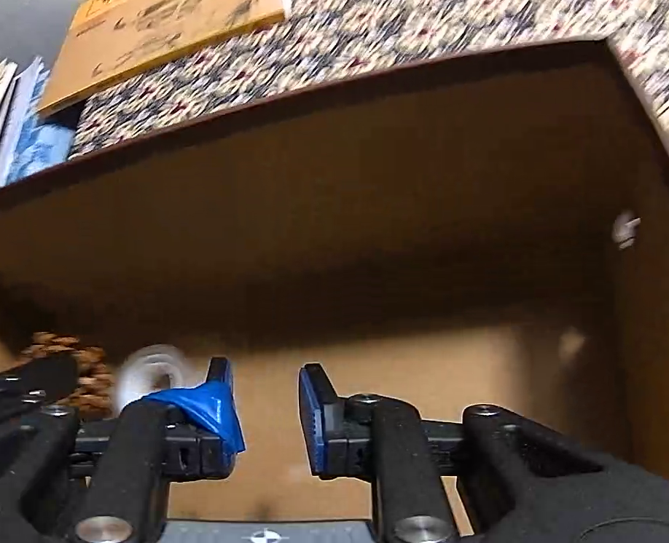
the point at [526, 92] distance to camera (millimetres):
149
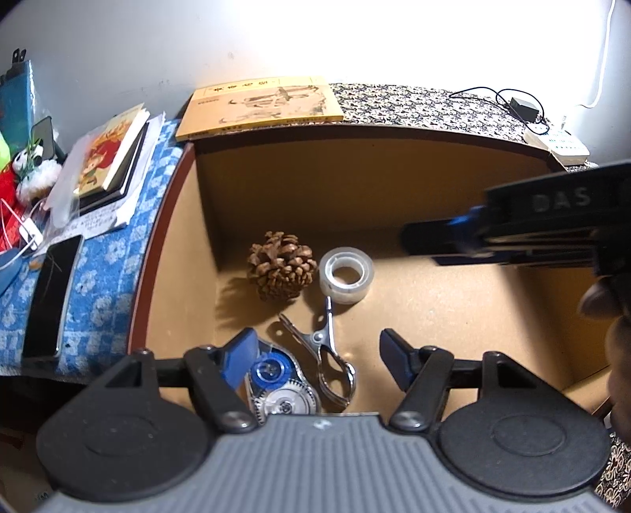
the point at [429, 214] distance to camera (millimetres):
252
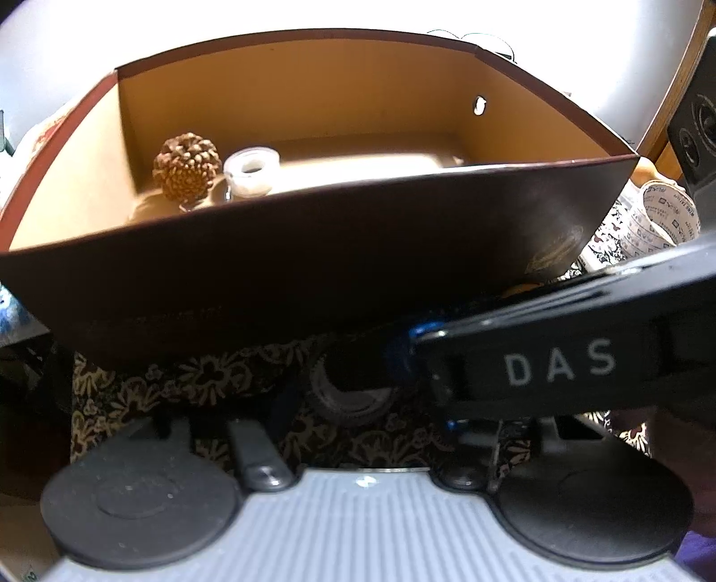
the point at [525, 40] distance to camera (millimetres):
553
